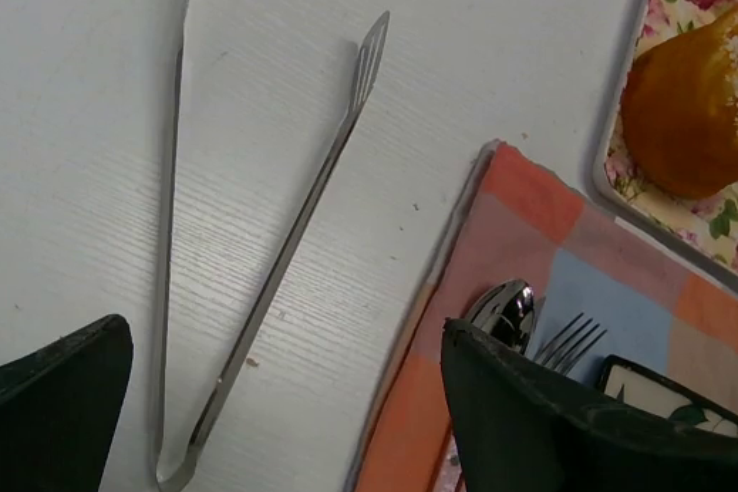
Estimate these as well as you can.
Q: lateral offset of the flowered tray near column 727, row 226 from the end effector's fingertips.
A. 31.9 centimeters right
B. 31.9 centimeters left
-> A
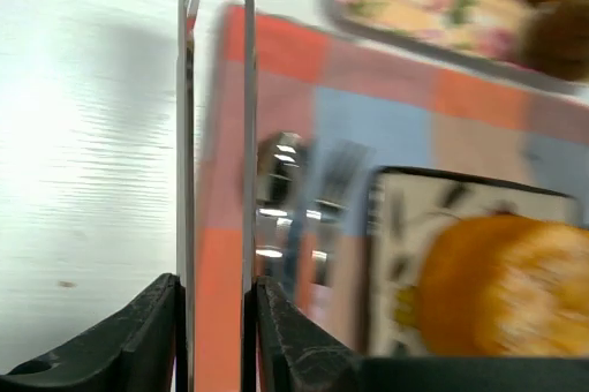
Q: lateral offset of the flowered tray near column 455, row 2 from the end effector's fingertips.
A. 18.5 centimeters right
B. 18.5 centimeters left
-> A
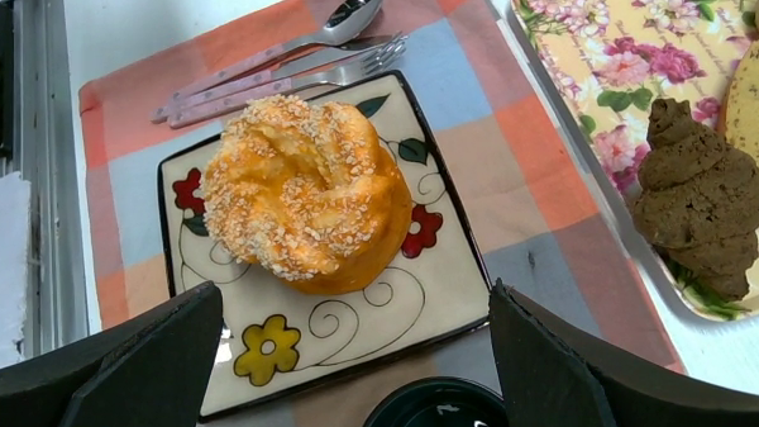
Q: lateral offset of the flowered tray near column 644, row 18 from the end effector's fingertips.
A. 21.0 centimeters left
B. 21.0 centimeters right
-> B
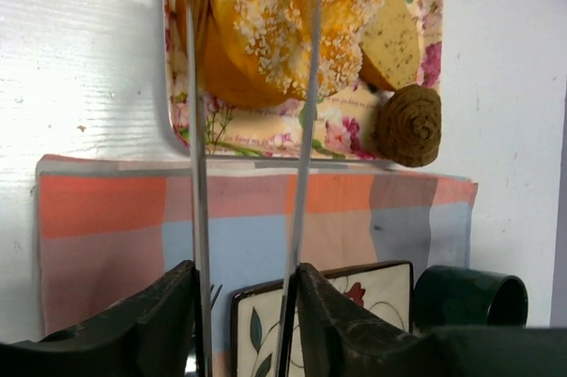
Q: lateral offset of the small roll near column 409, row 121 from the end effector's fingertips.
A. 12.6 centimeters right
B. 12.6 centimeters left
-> A
